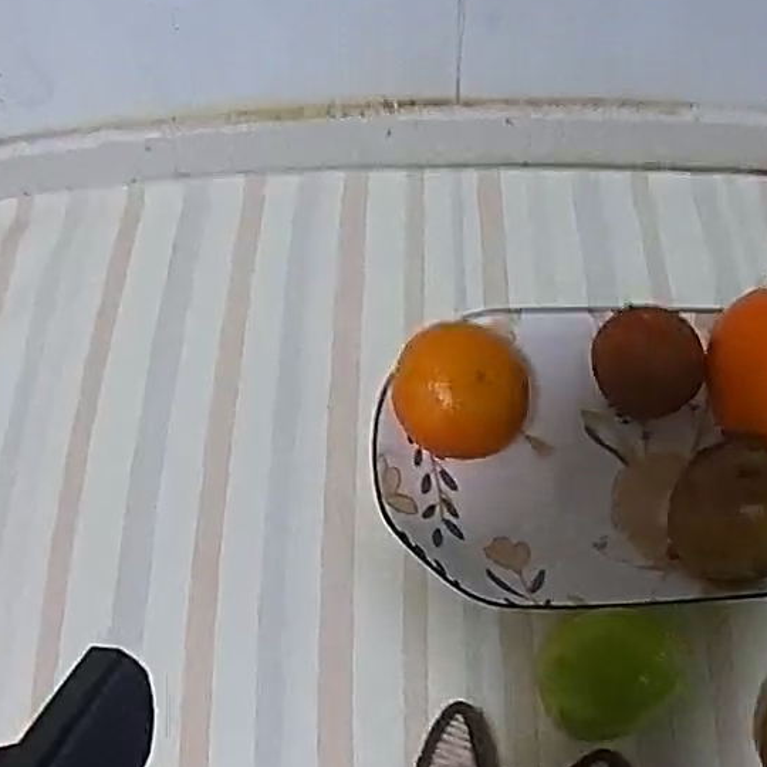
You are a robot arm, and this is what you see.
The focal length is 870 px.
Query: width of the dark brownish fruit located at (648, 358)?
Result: 53 millimetres
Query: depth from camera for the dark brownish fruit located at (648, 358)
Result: 395 millimetres
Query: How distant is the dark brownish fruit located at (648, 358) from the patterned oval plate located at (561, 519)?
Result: 85 millimetres
